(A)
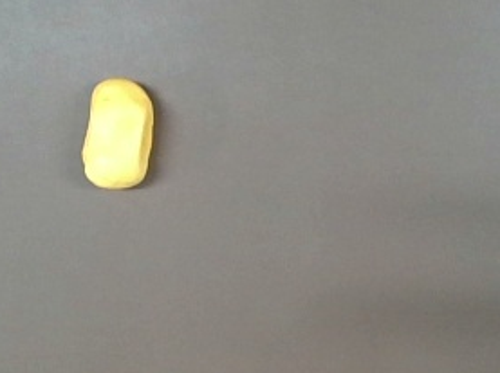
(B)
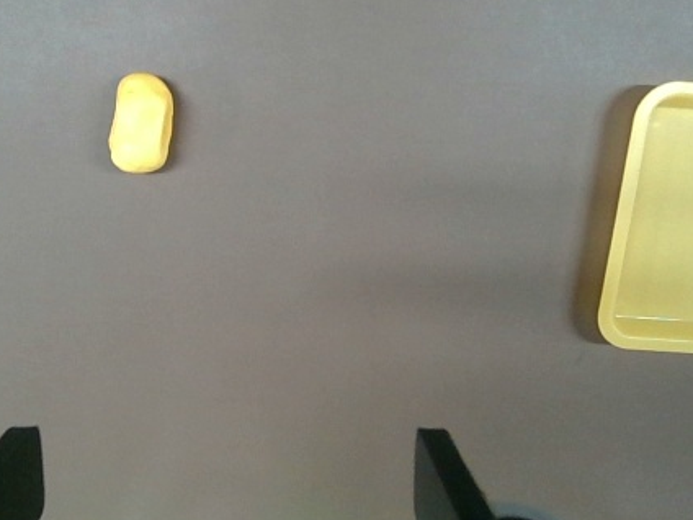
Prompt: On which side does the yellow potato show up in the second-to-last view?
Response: left

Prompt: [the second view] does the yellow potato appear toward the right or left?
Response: left

